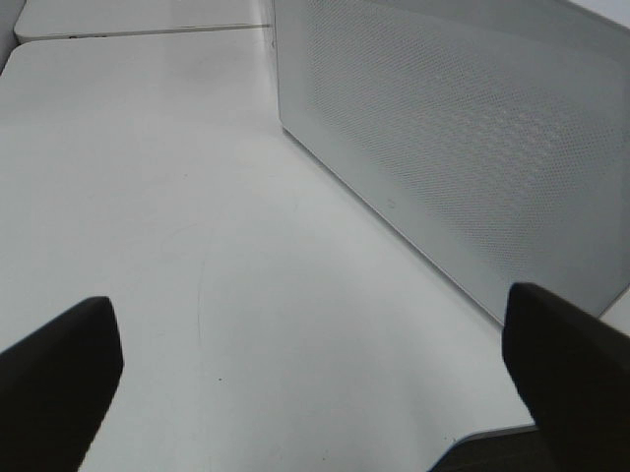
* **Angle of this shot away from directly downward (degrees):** 37
